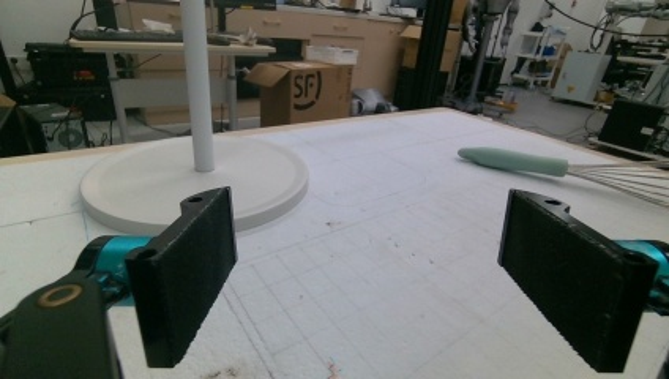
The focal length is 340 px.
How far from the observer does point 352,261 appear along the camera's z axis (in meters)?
0.253

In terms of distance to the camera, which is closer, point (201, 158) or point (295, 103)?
point (201, 158)

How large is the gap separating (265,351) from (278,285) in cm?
5.0

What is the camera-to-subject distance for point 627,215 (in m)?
0.361

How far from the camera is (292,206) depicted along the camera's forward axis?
0.312 metres

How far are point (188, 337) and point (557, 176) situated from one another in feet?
1.516

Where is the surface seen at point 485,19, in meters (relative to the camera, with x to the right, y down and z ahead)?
(1.475, -1.666, 3.337)

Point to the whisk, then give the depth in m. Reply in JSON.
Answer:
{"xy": [518, 161], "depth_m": 0.430}

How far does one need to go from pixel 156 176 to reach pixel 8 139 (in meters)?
1.390

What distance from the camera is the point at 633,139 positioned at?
255.2 centimetres

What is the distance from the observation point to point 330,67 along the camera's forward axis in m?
1.981

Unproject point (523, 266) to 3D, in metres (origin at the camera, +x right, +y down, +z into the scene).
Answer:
(0.052, 0.021, 0.093)

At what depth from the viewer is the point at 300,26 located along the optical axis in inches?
107.87

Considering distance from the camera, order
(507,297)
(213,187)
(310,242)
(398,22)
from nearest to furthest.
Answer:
1. (507,297)
2. (310,242)
3. (213,187)
4. (398,22)

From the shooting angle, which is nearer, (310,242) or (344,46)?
(310,242)

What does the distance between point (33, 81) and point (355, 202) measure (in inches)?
117.16

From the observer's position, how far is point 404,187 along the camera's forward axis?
1.227 feet

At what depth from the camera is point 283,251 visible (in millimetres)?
256
